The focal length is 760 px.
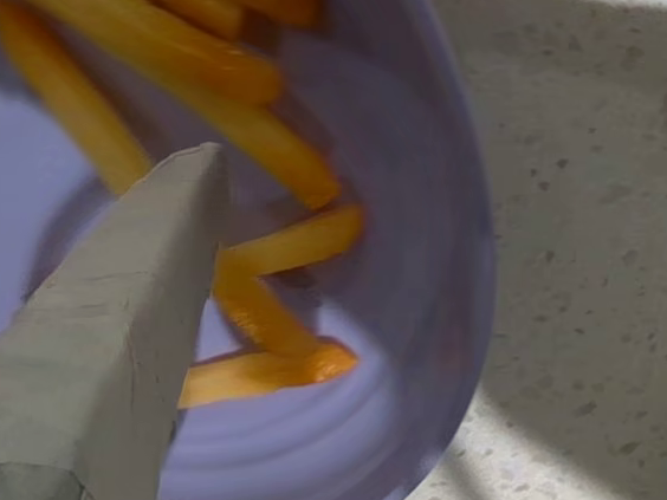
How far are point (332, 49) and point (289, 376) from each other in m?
0.068

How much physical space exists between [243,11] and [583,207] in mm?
69

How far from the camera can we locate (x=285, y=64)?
0.134 metres

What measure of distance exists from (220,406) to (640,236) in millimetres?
102

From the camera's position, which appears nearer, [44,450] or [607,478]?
[44,450]

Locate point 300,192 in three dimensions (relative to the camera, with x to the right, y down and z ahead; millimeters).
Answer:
(-6, -11, 141)

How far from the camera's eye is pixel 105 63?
0.471ft

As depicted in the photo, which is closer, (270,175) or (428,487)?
(270,175)

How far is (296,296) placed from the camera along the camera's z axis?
16.0 cm

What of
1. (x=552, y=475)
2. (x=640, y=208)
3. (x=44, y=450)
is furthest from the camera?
(x=552, y=475)

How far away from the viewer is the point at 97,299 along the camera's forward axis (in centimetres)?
9.3

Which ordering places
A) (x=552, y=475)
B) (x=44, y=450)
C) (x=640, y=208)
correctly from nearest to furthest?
(x=44, y=450) → (x=640, y=208) → (x=552, y=475)

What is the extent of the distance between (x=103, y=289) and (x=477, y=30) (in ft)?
0.236

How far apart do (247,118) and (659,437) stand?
10.9cm

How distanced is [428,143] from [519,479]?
9.2 centimetres

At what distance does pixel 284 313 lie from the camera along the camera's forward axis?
159 millimetres

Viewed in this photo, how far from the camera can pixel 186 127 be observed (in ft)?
0.473

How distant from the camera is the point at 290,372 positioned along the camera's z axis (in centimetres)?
16.0

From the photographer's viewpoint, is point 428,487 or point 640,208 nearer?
point 640,208

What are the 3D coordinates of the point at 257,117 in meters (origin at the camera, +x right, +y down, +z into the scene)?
(-0.013, -0.023, 0.134)

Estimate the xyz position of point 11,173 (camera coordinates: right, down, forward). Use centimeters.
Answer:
(-6.9, -1.7, 17.4)

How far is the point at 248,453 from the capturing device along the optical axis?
186mm

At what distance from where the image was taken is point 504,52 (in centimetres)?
12.5
